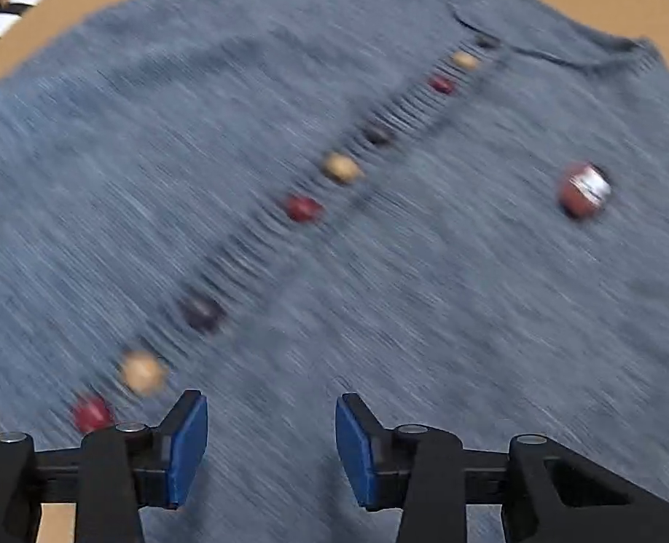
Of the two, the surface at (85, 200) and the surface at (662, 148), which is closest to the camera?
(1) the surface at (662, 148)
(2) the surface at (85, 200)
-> 2
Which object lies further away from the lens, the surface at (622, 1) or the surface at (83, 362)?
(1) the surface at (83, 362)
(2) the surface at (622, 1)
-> 2
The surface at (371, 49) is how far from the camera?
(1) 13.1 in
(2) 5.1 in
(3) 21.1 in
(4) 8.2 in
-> 1
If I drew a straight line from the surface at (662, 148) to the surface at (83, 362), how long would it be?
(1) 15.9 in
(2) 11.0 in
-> 1
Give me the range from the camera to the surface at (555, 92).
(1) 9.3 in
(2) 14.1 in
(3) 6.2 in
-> 2
